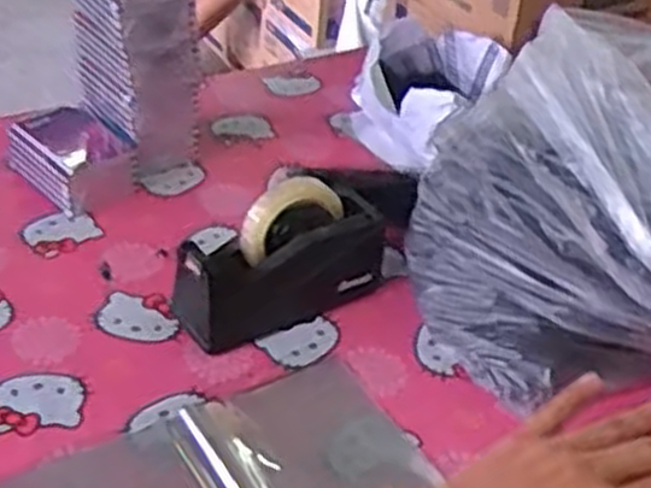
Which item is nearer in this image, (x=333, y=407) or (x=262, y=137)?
(x=333, y=407)

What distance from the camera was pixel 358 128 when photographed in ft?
4.480

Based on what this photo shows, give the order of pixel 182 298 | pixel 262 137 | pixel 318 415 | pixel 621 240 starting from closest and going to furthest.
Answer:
pixel 621 240
pixel 318 415
pixel 182 298
pixel 262 137

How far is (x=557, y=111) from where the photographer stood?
85.4 centimetres

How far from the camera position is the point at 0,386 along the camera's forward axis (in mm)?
877

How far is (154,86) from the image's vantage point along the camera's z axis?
1.146 meters

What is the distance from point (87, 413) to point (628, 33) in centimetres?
64.8

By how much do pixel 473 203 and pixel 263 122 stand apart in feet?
1.701

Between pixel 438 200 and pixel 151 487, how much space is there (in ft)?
1.293

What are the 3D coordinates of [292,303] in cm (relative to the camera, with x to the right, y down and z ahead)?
(-3.2, 5.8, 95.0)

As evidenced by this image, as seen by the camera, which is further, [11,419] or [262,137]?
[262,137]

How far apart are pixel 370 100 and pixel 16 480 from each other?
29.66 inches

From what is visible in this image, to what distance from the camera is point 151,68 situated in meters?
1.127

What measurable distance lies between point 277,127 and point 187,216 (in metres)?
0.276

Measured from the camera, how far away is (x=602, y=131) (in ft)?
2.822

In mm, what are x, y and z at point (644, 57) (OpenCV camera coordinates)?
(321, -188, 974)

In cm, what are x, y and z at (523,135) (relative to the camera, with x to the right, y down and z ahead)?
(17.5, -9.6, 85.3)

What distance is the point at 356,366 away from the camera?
928 millimetres

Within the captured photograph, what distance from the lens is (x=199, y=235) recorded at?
3.556 feet

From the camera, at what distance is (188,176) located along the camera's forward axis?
119.4 cm

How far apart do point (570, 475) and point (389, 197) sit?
658 mm

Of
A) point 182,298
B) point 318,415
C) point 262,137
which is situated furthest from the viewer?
point 262,137
